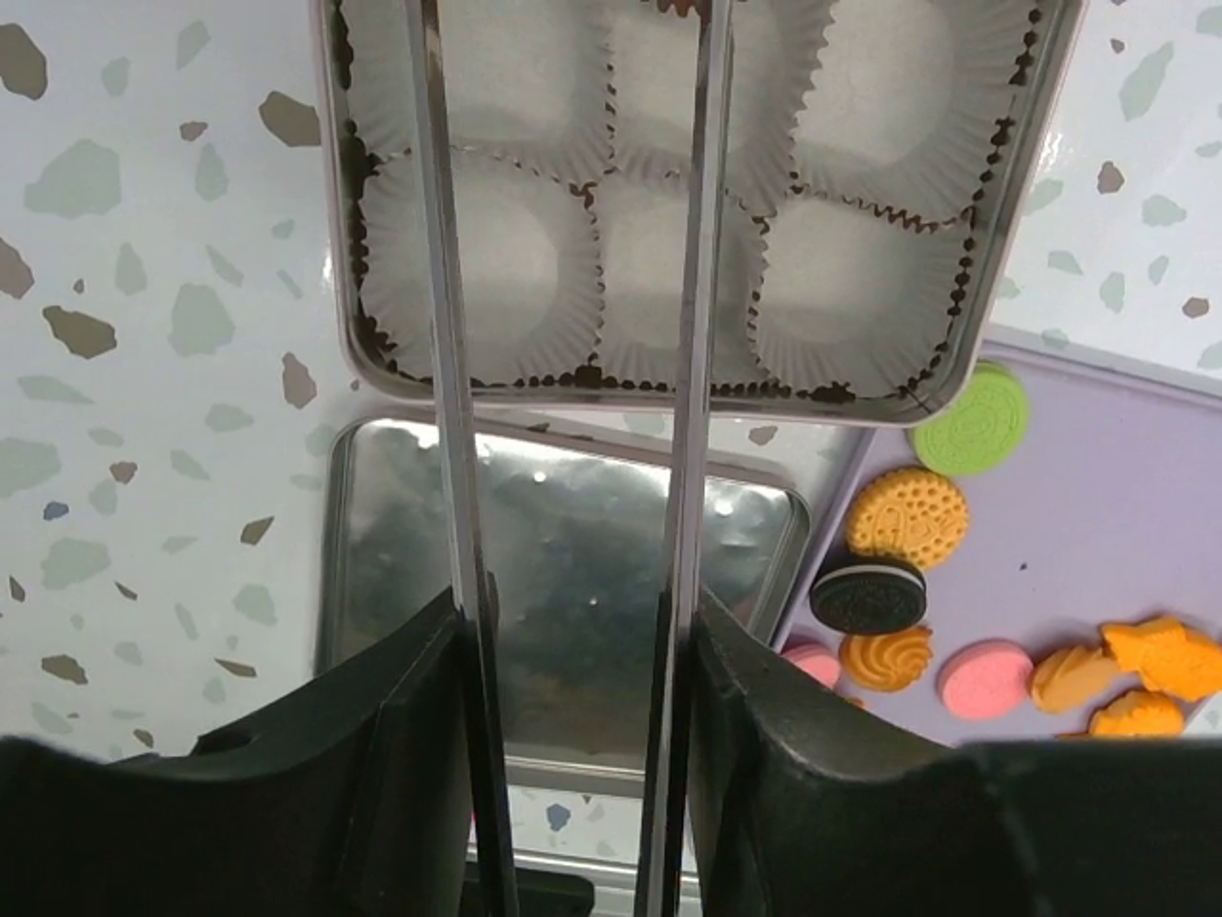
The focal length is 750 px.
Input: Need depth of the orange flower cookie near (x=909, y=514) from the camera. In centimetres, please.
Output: The depth is 29.2 cm.
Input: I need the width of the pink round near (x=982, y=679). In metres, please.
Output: Probably around 0.042 m.
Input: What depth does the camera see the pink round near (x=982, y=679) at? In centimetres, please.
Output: Roughly 34.3 cm from the viewpoint.
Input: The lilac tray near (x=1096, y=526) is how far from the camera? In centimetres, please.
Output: The camera is 31.4 cm from the lilac tray near (x=1096, y=526).
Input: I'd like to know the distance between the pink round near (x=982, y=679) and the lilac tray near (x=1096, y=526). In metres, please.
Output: My estimate is 0.086 m.
